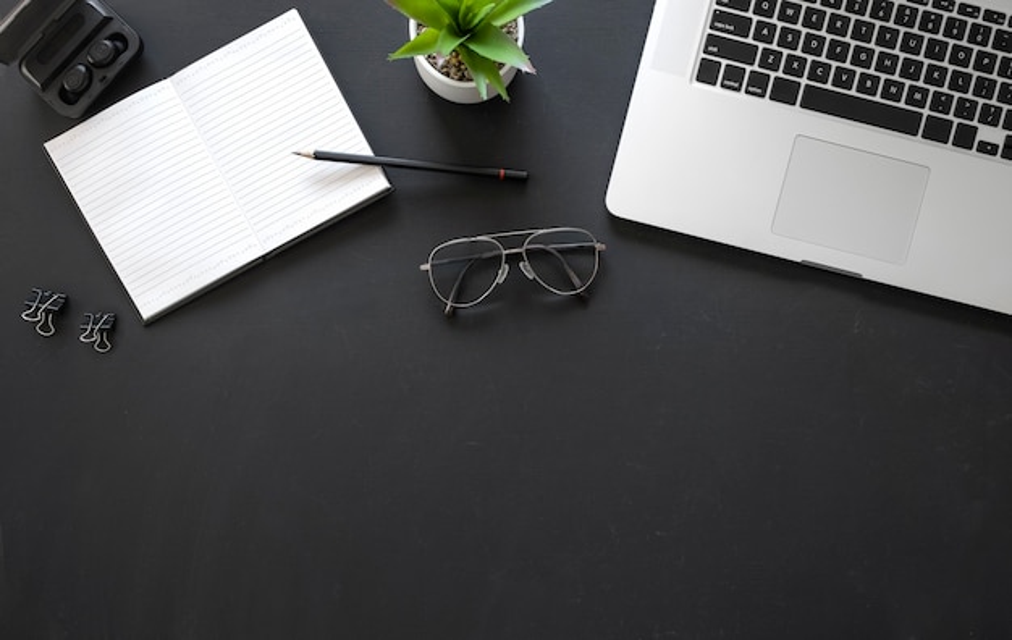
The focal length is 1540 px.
> Before I go further, how long is the open notebook in meters?
0.217
> How much jaw opening does the eyeglass lens near <466, 270> require in meters?
0.060
> The black pencil length in meters?
0.179
> real length of the eyeglasses in meters?
0.140
> Am I right that the white ceramic pot is wider than 0.2 m?
No
> Could you tell me how long the laptop key near <860, 110> is in the real world in meters?
0.090
